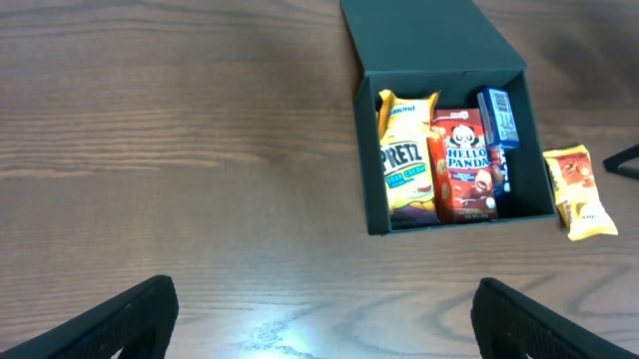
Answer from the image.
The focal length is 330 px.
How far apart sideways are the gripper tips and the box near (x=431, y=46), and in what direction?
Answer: Best guess: 138mm right.
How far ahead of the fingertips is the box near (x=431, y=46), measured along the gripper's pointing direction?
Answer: 367mm in the pointing direction.
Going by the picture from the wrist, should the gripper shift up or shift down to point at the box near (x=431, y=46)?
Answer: Nudge it up.
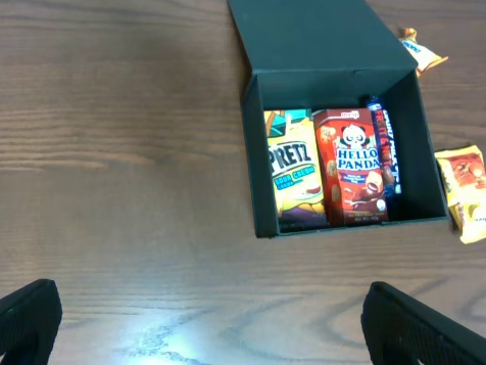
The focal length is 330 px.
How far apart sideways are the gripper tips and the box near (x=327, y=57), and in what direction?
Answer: Best guess: 139mm right.
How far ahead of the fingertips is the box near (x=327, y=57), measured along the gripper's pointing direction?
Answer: 343mm in the pointing direction.
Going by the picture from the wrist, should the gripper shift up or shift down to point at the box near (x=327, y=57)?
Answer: Nudge it up.
